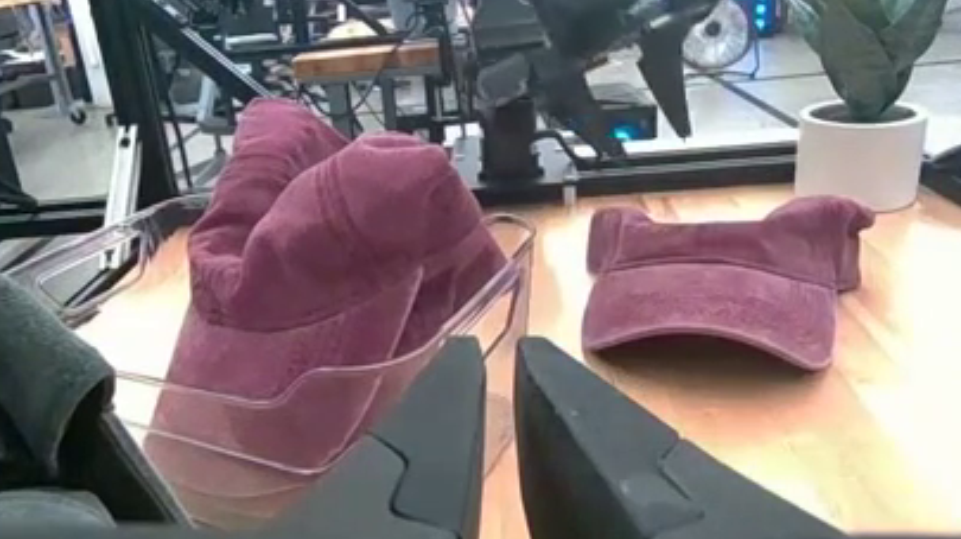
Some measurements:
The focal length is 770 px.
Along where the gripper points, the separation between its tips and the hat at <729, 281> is 33 centimeters.
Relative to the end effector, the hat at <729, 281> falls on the right.
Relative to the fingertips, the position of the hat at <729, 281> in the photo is higher.
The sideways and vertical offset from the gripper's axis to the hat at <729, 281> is 17 centimeters right and 11 centimeters down.
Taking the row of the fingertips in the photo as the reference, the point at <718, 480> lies below it.
